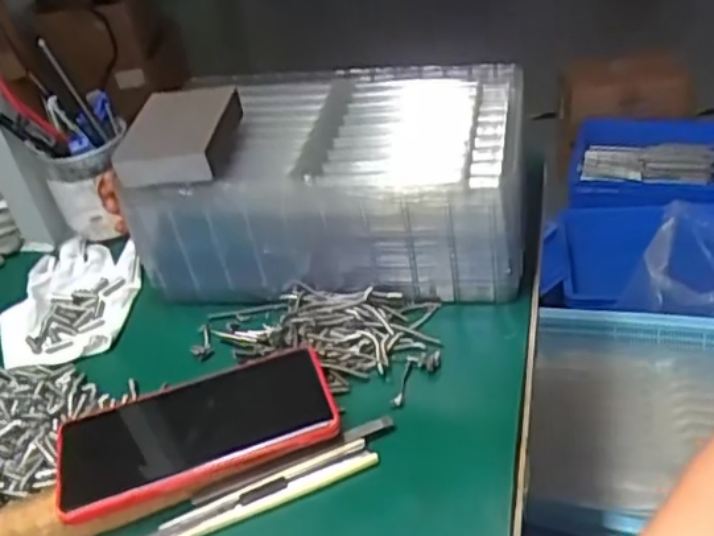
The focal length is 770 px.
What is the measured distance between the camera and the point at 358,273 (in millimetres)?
544

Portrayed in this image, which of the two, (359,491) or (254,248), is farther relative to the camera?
(254,248)

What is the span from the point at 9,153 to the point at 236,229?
0.220 meters

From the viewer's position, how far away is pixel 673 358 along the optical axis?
2.735ft

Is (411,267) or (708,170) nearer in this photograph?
(411,267)

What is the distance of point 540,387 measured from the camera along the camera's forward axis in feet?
2.700

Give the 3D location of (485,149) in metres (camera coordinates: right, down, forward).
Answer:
(0.086, -0.079, 0.520)

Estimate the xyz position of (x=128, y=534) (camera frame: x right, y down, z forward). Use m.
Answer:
(-0.127, 0.148, 0.426)

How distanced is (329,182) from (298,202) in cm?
2.4

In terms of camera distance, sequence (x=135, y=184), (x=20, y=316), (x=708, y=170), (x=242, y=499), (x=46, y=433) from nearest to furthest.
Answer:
(x=242, y=499) → (x=46, y=433) → (x=135, y=184) → (x=20, y=316) → (x=708, y=170)

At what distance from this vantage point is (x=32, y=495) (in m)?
0.443

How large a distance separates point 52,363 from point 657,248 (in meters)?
0.906

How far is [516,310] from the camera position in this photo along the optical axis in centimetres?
53.2

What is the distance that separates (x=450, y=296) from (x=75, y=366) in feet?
0.884

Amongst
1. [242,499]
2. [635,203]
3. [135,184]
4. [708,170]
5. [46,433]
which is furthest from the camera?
[708,170]

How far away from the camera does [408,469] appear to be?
437 mm

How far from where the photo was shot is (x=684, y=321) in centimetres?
86.3

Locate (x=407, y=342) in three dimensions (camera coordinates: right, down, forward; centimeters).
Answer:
(3.4, 5.0, 51.3)

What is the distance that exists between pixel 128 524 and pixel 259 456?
3.29 inches

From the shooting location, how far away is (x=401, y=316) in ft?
1.757

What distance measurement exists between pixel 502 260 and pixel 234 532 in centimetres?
24.1

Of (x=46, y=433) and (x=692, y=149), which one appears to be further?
(x=692, y=149)

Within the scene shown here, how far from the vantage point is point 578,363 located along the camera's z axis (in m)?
0.848
